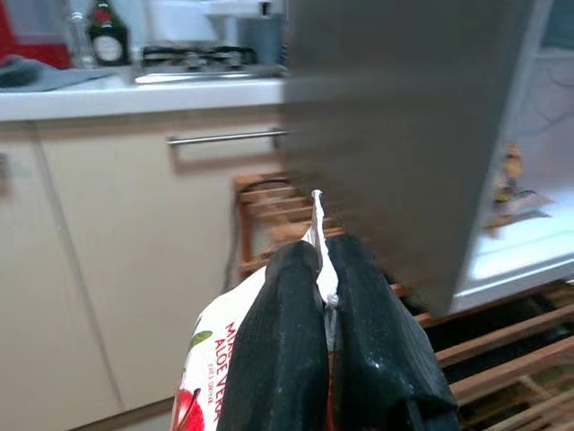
Seen from the camera, the white packet at <215, 360> lies at a depth of 4.7 in.
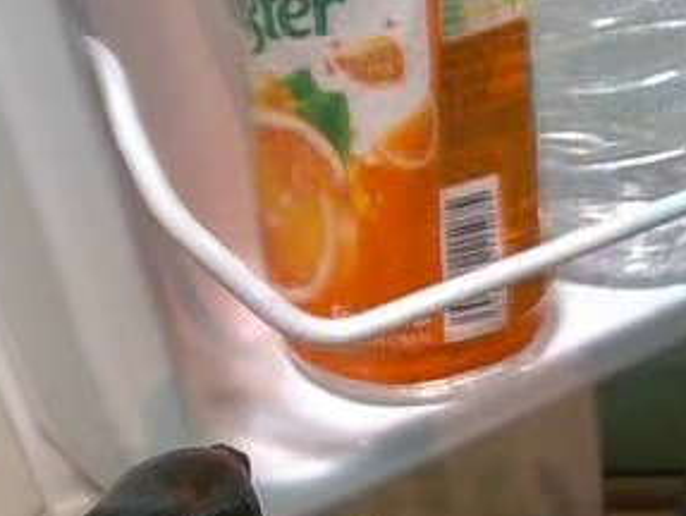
Seen from the camera, the spot at <96, 213> lies at a depth of 7.6 in.
